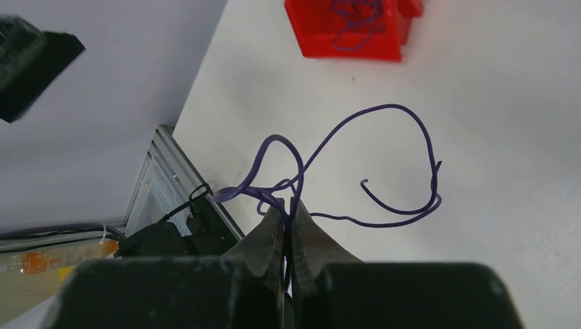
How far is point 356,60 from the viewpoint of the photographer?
34.2 cm

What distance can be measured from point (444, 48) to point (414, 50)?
29 millimetres

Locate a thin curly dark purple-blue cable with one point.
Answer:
(418, 122)

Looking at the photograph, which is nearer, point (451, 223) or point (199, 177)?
point (451, 223)

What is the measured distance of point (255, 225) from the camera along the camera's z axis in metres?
0.44

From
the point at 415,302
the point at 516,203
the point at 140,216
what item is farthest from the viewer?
the point at 140,216

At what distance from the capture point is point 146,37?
0.51 m

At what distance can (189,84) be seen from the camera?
611mm

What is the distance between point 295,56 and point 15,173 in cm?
52.9

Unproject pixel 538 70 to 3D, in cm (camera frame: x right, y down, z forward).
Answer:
(20.3, -8.0, 24.0)

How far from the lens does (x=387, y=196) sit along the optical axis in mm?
315

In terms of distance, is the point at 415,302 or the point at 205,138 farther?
the point at 205,138

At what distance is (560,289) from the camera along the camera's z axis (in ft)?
0.75

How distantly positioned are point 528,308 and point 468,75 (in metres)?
0.20

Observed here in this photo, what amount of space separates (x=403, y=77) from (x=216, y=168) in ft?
1.05

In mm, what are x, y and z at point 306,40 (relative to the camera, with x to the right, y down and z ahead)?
(17, -142, 330)

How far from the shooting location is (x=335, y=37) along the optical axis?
307 mm

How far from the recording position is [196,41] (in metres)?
0.56
